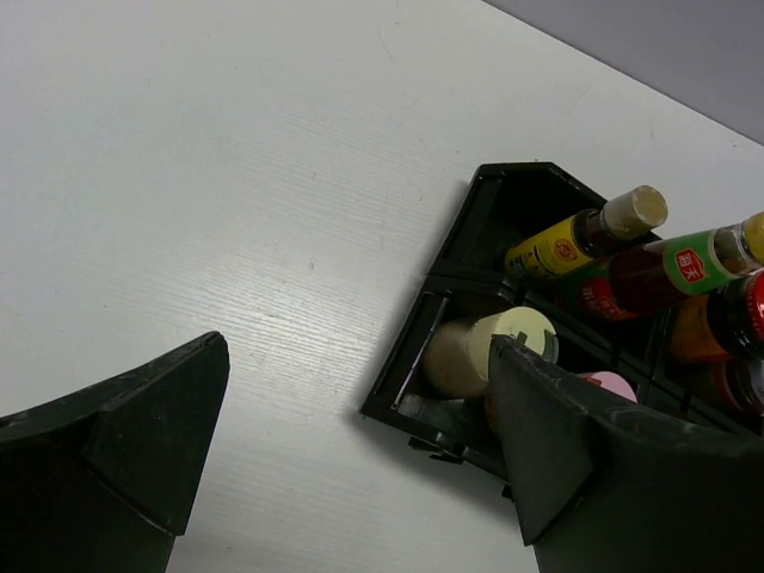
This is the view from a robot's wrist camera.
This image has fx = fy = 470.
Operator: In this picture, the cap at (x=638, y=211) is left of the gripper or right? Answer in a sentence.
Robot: In this image, the cap at (x=638, y=211) sits on the gripper's right.
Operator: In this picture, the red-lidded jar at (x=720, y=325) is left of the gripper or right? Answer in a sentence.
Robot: In this image, the red-lidded jar at (x=720, y=325) sits on the gripper's right.
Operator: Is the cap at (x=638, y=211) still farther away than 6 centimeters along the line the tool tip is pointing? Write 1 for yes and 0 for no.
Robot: 1
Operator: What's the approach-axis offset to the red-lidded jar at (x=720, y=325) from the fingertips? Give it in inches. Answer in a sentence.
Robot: To be level with the red-lidded jar at (x=720, y=325), the gripper must still advance 4.8 inches.
